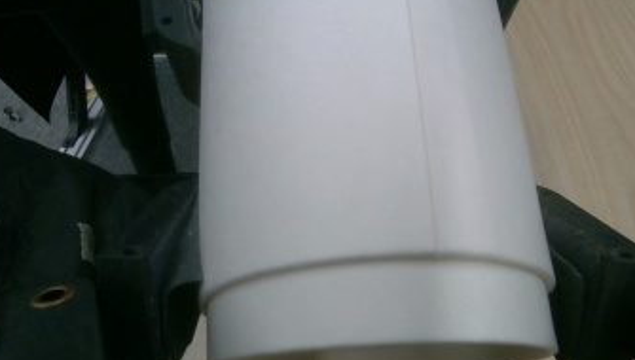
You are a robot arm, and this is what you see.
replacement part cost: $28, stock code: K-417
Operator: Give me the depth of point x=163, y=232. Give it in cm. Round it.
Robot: 7cm, roughly.
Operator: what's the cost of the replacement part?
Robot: $28
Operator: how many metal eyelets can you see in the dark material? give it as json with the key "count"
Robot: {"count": 1}
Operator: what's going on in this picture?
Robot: a white, rounded object with a raised edge fills the middle of the view, with black gripper parts on both sides and a light wood-look surface on the right.
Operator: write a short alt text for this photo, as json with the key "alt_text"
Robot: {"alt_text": "close-up of a smooth white cylindrical object between dark gripper parts"}
